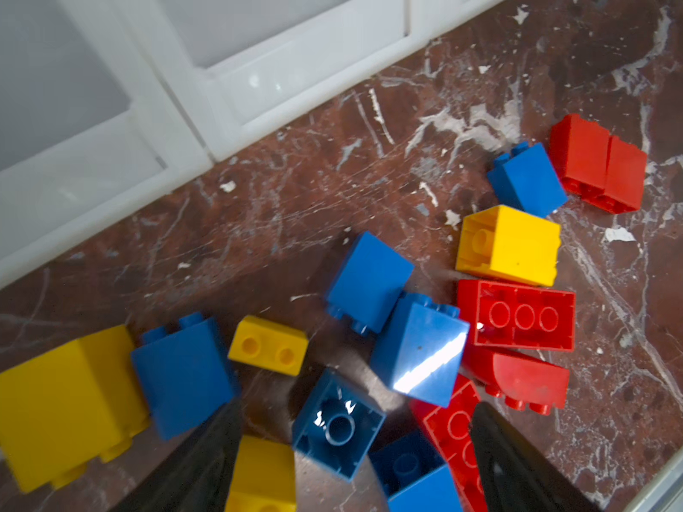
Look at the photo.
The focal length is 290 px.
What's the 3D distance the spot at (639, 26) to the spot at (418, 465)? Roughly is fine.
~331 mm
Along the viewing direction, how far away is the spot at (16, 85)? Roughly is fine.
~129 mm
By how much does the camera's distance to the spot at (639, 26) exceed its distance to the spot at (108, 370)? Roughly is fine.
~92 mm
Which object lies further away from the lens, the spot at (59, 180) or the spot at (418, 465)?
the spot at (418, 465)
depth of the spot at (539, 203)
Roughly is fine.
~166 mm
Estimate the camera's range to the spot at (409, 202). Roughly is fine.
~166 mm
